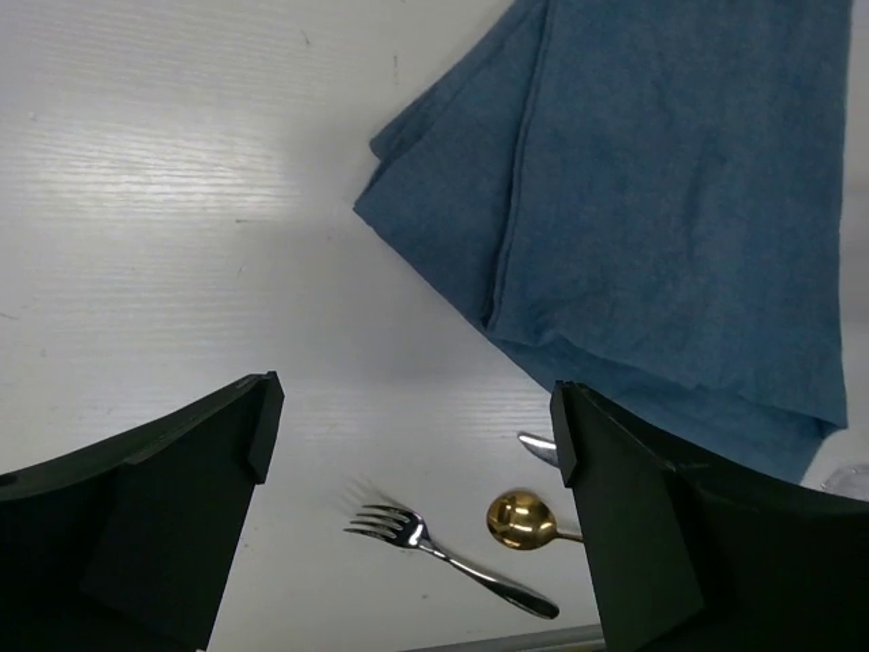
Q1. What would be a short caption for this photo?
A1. Cutlery and fabric on a table

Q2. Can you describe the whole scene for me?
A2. A white table is seen from above, with a folded blue cloth on the upper right. Below it are a silver fork, a gold spoon and the tip of what looks like a knife, partly hidden by a dark gripper. The gripper's two fingers reach in from the bottom corners.

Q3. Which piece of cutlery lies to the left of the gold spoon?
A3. The silver fork

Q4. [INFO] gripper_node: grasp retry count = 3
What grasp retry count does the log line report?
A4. The log line reports a grasp retry count of 3.

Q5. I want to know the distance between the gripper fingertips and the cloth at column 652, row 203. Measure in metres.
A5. 0.237

